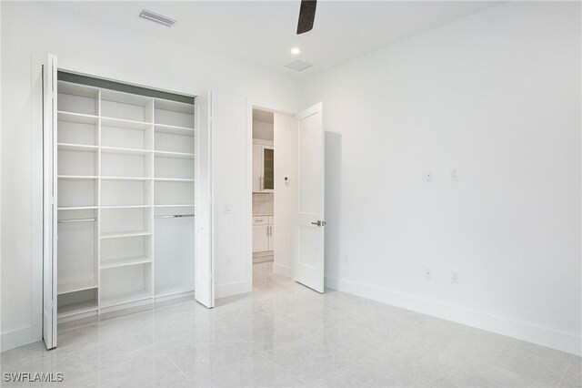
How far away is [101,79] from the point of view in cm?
327

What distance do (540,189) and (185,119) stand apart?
12.7 ft

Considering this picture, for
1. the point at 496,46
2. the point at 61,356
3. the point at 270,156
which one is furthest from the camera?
the point at 270,156

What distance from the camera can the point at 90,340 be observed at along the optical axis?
2.80 m

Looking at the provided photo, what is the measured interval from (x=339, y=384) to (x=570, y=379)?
163cm

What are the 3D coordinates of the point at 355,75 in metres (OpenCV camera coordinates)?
(0.84, -1.55, 4.23)

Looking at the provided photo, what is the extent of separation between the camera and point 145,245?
3836 millimetres

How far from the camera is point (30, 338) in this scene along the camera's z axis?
2.82 m

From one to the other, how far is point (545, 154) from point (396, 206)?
1.47m

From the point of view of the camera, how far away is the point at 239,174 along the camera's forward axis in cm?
425

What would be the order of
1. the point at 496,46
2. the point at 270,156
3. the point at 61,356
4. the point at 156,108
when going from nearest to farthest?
the point at 61,356 < the point at 496,46 < the point at 156,108 < the point at 270,156

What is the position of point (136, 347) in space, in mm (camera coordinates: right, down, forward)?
(-1279, 1272, 2686)

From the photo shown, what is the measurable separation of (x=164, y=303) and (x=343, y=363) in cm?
226

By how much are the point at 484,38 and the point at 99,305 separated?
4626mm

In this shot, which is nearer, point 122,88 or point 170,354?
point 170,354

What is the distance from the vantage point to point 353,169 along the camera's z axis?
427 centimetres

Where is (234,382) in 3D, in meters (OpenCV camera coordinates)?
(-0.38, 1.28, 2.19)

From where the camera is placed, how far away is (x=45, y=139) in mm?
2650

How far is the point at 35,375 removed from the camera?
2.27 meters

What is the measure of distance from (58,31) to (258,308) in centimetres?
341

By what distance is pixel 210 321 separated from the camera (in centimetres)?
327

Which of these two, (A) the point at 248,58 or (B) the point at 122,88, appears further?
(A) the point at 248,58
